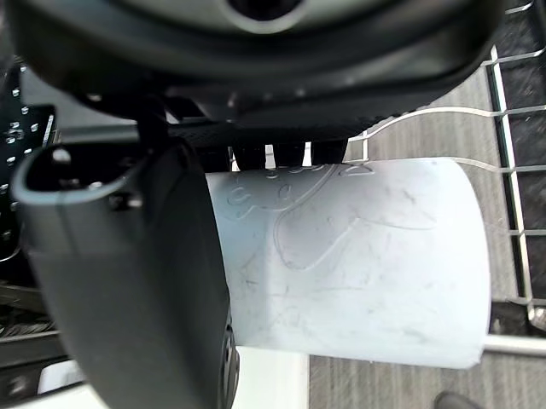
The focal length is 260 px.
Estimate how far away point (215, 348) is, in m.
0.069
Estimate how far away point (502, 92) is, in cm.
19.2
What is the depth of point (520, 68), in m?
0.186
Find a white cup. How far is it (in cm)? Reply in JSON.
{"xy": [366, 273], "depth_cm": 7.4}
